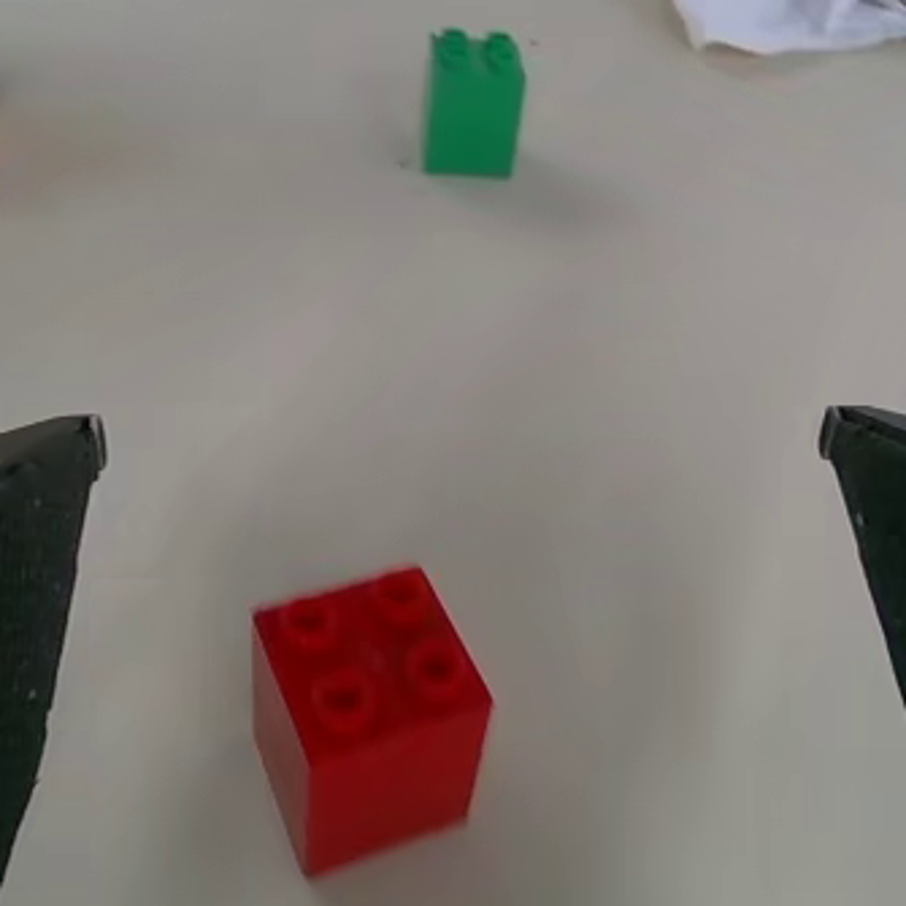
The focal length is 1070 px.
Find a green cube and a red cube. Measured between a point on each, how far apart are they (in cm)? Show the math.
Green cube: pixel (474, 98), depth ≈ 35.2 cm
Red cube: pixel (371, 699), depth ≈ 16.3 cm
Gap across the image ≈ 14.0 cm
Depth gap = 35.2 - 16.3 = 18.9 cm
Total distance = sqrt(gap across the image^2 + depth gap^2) = sqrt(14.0^2 + 18.9^2) = 23.5 cm
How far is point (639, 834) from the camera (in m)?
0.19
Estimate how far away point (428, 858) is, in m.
0.18
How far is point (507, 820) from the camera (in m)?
0.19
